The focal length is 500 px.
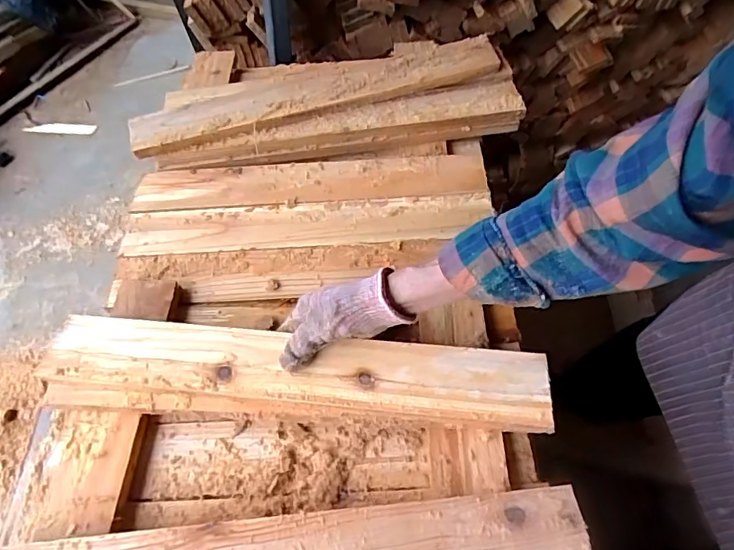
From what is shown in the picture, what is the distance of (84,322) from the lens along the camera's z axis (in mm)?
555

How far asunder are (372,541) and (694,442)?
436mm

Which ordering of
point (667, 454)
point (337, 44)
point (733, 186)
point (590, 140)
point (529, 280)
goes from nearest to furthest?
point (733, 186) < point (529, 280) < point (667, 454) < point (337, 44) < point (590, 140)

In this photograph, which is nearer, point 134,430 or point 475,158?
point 134,430

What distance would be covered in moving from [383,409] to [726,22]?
4.438 ft

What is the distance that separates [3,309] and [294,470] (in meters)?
2.386

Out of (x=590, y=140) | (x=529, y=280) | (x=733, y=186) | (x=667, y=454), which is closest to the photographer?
(x=733, y=186)

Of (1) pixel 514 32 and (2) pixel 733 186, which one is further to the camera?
(1) pixel 514 32

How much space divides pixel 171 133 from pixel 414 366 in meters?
0.505

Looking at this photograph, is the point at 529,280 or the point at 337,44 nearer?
the point at 529,280

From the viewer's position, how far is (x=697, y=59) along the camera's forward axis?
1341 millimetres

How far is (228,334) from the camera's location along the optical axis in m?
0.529

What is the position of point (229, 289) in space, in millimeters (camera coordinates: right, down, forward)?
(-173, 17, 635)

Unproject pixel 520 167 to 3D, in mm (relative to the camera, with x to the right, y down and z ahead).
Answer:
(527, -370, 1694)

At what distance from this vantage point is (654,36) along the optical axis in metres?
1.277

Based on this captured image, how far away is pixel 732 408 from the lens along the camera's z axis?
0.495 meters

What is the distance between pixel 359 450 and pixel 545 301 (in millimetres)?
238

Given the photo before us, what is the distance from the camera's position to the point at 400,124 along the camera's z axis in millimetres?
739

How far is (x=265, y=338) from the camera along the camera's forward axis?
524 millimetres

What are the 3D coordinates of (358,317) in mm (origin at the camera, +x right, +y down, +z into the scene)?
(-8, 40, 482)

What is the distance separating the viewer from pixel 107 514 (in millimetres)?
479

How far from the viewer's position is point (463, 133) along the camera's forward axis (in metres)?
0.751

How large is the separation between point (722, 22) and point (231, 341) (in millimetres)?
1391
